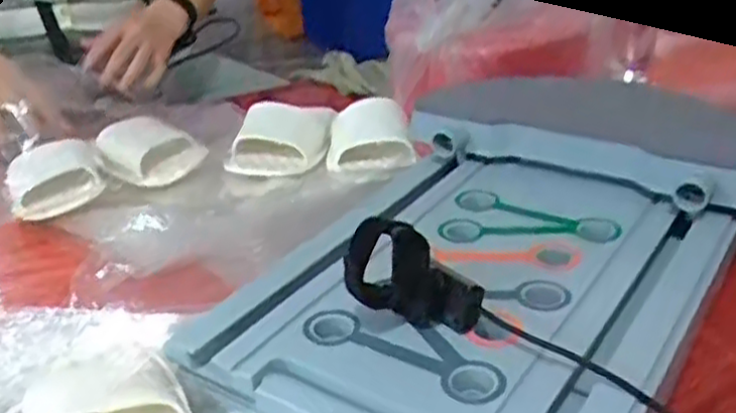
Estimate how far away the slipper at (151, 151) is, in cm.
88.8
